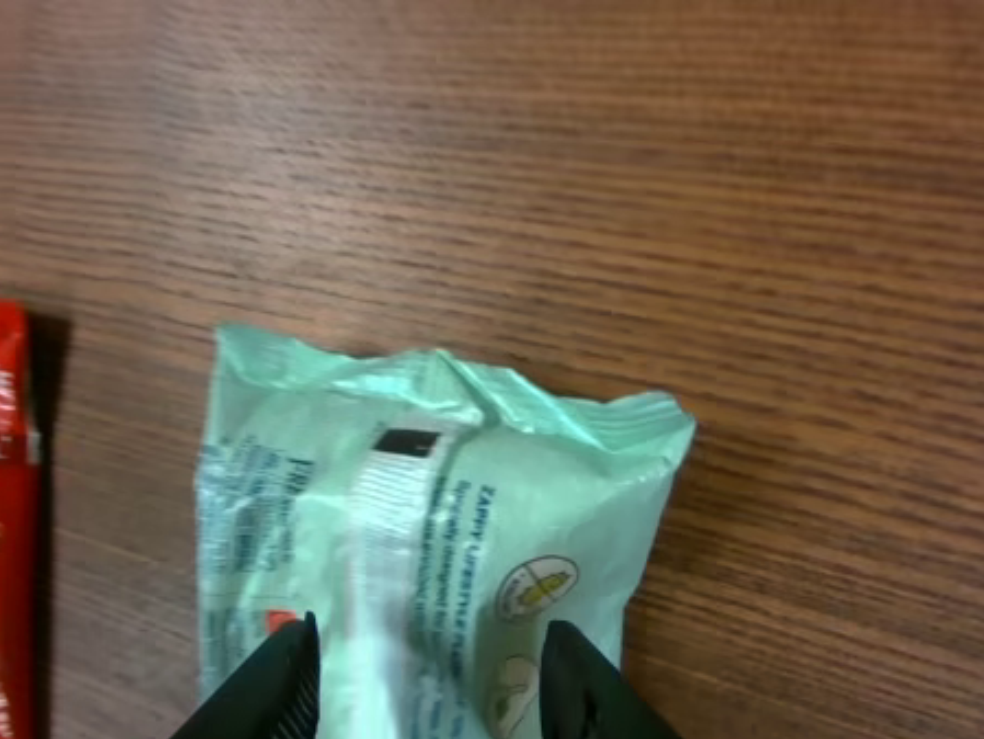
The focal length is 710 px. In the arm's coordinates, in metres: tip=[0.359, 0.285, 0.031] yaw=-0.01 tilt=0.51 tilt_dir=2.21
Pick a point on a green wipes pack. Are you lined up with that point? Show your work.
Green wipes pack: pixel (432, 501)
Going straight down, the gripper lands at: (439, 641)
Gap right in the picture ≈ 0.000 m
Gap up in the picture ≈ 0.020 m
Picture right, in the arm's axes = (cos(yaw), sin(yaw)) = (cos(-0.01), sin(-0.01)) = (1.000, -0.010)
Picture up, in the arm's axes = (-sin(yaw), cos(yaw)) = (0.010, 1.000)
Move = gap right · picture right + gap up · picture up = 0.000 · (1.000, -0.010) + 0.020 · (0.010, 1.000) = (0.000, 0.020) m
Goal = tip + move = (0.359, 0.285) + (0.000, 0.020) = (0.359, 0.305) m
Length of the move = √(0.000² + 0.020²) = 0.02000 m
Lined up (within 0.02 m)? 0.02000 ≥ 0.02, so no
